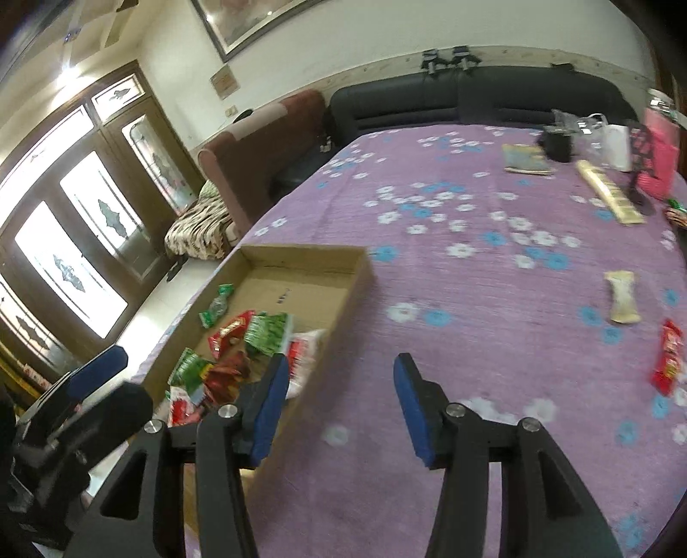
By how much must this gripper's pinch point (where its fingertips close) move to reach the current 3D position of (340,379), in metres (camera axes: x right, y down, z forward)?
(-0.003, 0.037, 0.081)

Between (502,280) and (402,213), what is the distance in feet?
0.535

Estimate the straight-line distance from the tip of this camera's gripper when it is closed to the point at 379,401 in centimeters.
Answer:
7.9

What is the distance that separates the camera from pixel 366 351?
0.220m

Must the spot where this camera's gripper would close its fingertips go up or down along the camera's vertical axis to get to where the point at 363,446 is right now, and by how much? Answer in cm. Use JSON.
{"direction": "down", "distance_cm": 7.6}

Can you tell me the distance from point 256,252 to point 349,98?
145.1cm

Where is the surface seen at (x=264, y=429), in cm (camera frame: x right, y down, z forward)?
(-2.6, 4.7, 7.8)

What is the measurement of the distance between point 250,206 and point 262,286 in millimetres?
1149

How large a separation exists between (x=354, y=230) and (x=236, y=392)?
0.790 feet

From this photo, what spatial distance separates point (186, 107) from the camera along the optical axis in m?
2.038

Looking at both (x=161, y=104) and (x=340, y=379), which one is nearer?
(x=340, y=379)

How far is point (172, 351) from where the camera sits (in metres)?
0.273

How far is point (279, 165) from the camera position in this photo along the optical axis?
1.362 meters

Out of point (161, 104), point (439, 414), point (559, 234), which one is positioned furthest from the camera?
point (161, 104)

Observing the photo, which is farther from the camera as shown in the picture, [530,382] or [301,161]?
[301,161]

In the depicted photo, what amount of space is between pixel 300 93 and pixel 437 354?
1.857m

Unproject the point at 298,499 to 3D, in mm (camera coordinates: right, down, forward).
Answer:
(-33, 155, 148)

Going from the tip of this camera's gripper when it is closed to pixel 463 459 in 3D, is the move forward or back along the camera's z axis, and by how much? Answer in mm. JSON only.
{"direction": "back", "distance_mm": 75}

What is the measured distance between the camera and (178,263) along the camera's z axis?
242.8 cm

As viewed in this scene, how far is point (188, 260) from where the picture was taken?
8.020 ft

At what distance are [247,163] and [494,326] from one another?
54.00 inches

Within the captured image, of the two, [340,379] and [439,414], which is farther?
[340,379]

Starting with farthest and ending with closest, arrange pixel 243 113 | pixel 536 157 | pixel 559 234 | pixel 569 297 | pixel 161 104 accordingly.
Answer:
pixel 161 104, pixel 243 113, pixel 536 157, pixel 559 234, pixel 569 297

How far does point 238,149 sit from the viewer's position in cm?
113.3

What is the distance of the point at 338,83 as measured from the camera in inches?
54.79

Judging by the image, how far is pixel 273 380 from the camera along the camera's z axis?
0.322 ft

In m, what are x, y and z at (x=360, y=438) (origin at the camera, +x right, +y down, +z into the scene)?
(0.013, 0.108, 0.171)
